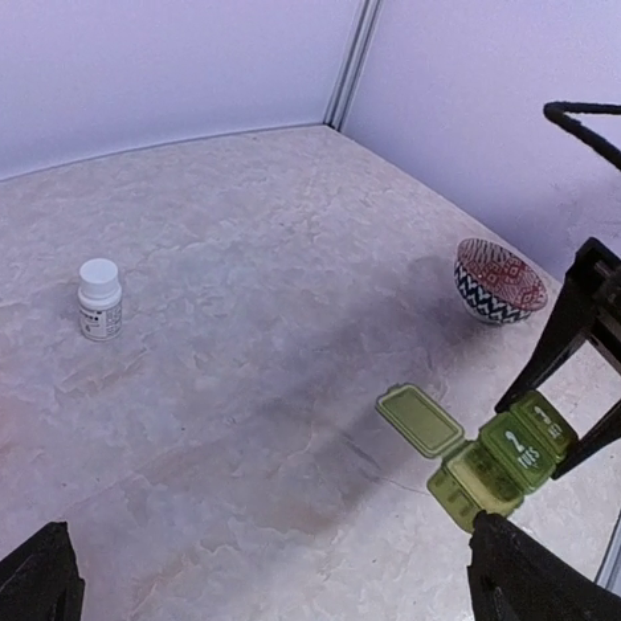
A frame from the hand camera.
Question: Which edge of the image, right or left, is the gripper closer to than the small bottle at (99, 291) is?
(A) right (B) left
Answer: (A) right

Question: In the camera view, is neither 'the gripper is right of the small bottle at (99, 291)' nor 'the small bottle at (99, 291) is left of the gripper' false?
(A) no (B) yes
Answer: (B) yes

